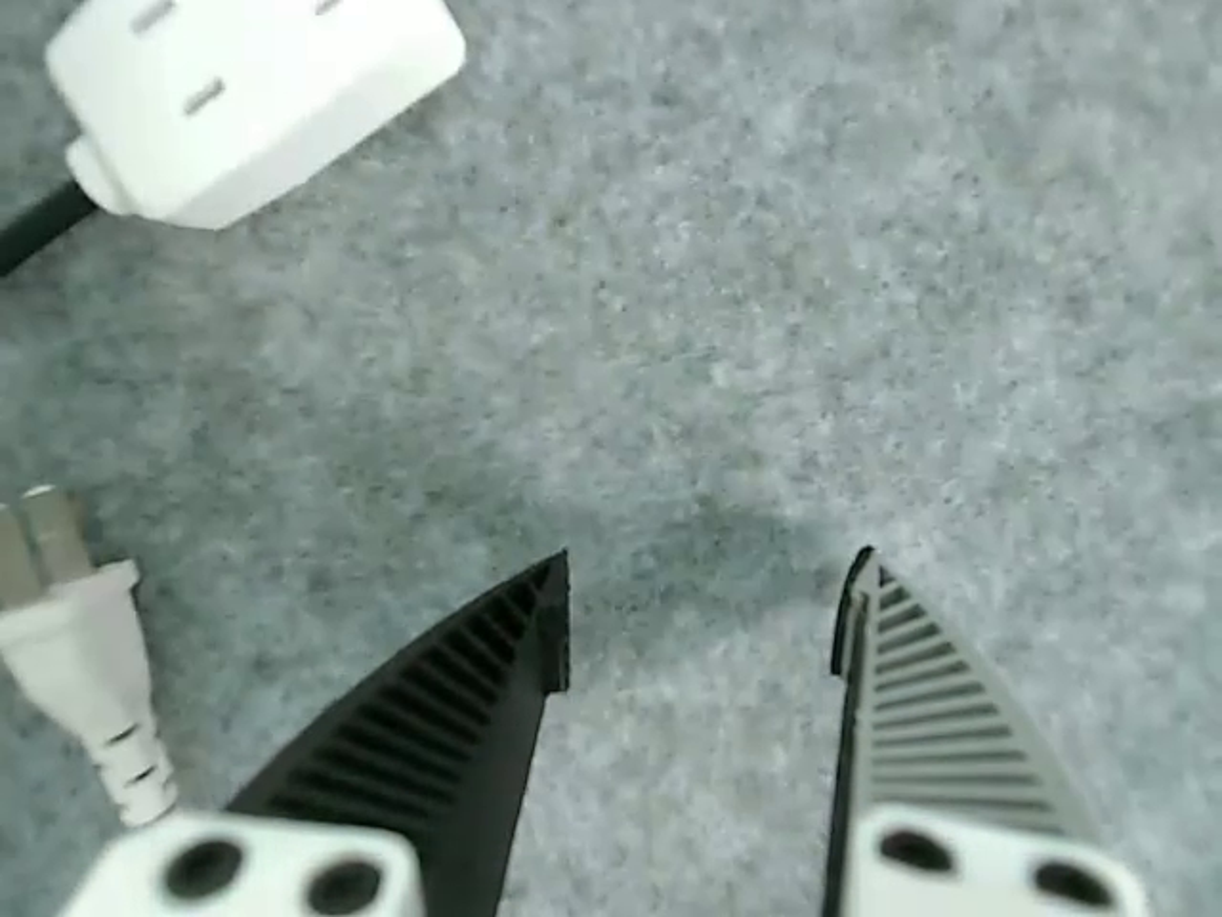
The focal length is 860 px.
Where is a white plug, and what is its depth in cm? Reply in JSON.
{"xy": [69, 629], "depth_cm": 13.7}
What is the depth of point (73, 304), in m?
0.13
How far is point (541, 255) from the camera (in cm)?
12.6
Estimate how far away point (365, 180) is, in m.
0.13
